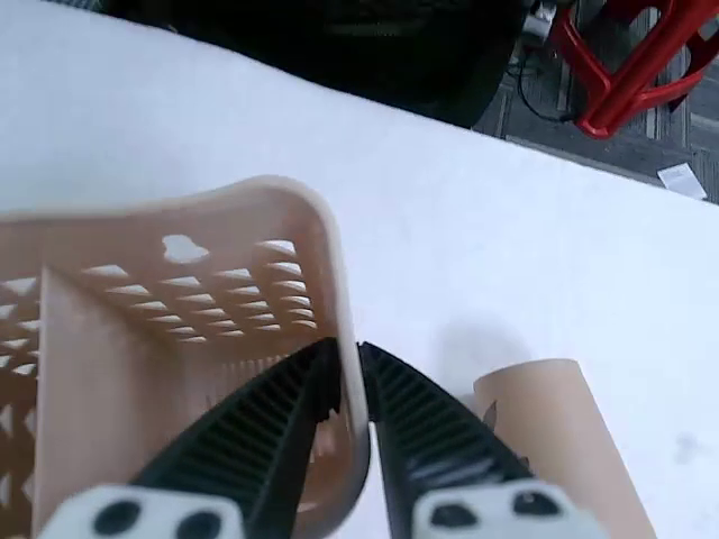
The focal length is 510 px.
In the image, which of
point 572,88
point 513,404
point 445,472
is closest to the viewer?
point 445,472

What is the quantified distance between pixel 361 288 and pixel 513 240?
106 millimetres

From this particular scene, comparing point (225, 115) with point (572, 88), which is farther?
point (572, 88)

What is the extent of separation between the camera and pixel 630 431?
11.94 inches

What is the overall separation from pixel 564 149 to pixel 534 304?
0.99 meters

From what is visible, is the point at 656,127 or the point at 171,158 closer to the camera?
the point at 171,158

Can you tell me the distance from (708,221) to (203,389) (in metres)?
0.34

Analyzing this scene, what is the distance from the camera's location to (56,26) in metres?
0.34

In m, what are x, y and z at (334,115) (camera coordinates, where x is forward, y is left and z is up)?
(0.344, 0.013, 0.099)

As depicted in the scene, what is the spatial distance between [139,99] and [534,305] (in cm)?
28.4

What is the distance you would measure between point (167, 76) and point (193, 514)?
0.32 meters

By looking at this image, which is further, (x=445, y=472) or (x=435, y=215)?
(x=435, y=215)

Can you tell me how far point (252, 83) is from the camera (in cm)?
34.4

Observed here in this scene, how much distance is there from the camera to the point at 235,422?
0.10m

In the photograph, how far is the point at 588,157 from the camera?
119.5 cm

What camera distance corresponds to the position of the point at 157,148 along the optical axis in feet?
1.06

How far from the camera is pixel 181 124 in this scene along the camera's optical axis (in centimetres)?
33.0

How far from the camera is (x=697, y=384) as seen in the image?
317mm

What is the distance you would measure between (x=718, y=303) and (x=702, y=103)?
4.022 feet

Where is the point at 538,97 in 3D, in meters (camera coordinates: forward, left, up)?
(1.224, -0.443, 0.393)

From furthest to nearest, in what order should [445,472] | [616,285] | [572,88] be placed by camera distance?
[572,88]
[616,285]
[445,472]

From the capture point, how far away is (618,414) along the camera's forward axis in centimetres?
30.6

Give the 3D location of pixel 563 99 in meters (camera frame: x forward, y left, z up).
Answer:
(1.232, -0.504, 0.390)
